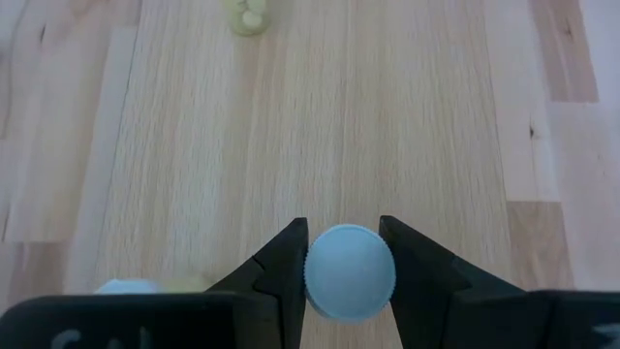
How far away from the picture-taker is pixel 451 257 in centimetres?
7.4

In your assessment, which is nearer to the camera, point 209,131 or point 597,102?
point 209,131

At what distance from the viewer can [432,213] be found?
0.155 metres

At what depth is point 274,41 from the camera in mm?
171

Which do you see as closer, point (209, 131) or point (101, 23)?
point (209, 131)

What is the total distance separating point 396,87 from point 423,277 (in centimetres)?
12.3

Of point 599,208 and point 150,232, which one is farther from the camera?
point 599,208

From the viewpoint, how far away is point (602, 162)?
21.6 centimetres

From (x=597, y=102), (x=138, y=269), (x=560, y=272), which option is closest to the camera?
(x=138, y=269)

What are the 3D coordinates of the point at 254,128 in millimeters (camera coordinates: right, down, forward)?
(-30, -25, 159)

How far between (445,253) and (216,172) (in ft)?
0.367

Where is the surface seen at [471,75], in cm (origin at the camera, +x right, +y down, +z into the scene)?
(8.9, -5.7, 17.4)

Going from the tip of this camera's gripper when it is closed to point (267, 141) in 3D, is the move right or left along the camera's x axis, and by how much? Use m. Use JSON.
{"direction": "left", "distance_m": 0.033}

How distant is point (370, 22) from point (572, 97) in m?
0.166

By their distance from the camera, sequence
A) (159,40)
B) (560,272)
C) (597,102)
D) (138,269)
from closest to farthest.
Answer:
1. (138,269)
2. (159,40)
3. (560,272)
4. (597,102)

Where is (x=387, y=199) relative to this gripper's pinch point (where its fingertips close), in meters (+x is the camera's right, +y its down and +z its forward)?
(0.027, -0.008, 0.046)

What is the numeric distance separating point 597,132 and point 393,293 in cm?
23.2

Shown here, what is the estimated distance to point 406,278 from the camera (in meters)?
0.081

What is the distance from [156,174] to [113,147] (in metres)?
0.072

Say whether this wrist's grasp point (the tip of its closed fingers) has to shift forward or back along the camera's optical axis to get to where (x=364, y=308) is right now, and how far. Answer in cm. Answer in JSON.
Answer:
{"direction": "back", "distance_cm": 2.7}

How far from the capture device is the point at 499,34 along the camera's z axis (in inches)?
9.24

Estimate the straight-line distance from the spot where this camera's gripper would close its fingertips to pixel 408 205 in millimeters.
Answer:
59

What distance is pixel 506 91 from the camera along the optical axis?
0.735 feet

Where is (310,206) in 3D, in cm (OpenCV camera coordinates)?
(-0.1, 1.4, 15.2)

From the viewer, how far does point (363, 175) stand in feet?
0.516

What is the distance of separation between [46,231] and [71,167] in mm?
40

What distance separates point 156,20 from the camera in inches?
6.64
